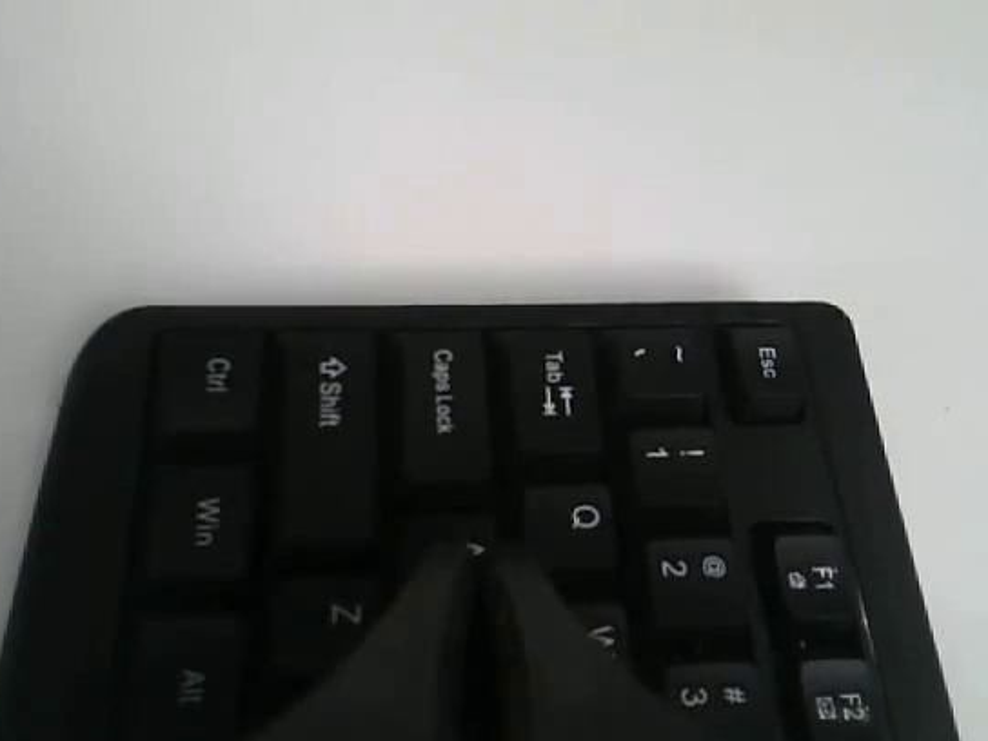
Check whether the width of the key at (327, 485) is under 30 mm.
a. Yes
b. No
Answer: a
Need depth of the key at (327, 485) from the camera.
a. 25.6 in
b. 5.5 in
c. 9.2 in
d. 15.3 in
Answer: b
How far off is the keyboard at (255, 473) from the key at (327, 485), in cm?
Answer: 1.2 cm
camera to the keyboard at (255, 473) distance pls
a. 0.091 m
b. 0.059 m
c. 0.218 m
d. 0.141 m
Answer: d
